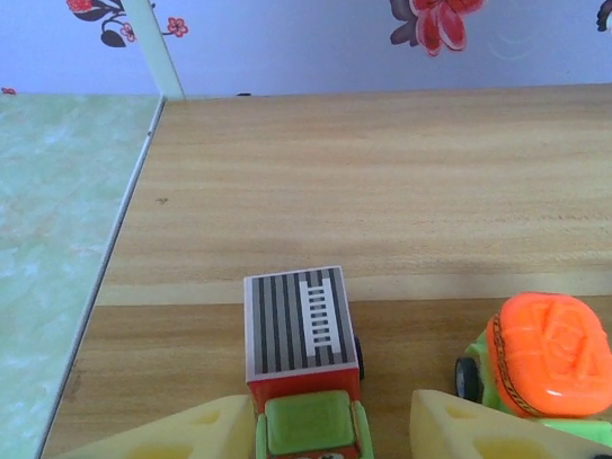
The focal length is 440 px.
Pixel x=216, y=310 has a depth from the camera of 151 millimetres.
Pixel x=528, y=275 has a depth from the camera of 149 millimetres.
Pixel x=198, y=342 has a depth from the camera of 144 millimetres.
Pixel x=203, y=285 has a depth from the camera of 157 millimetres.
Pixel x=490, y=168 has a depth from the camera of 182 millimetres.
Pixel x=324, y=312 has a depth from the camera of 107 millimetres.
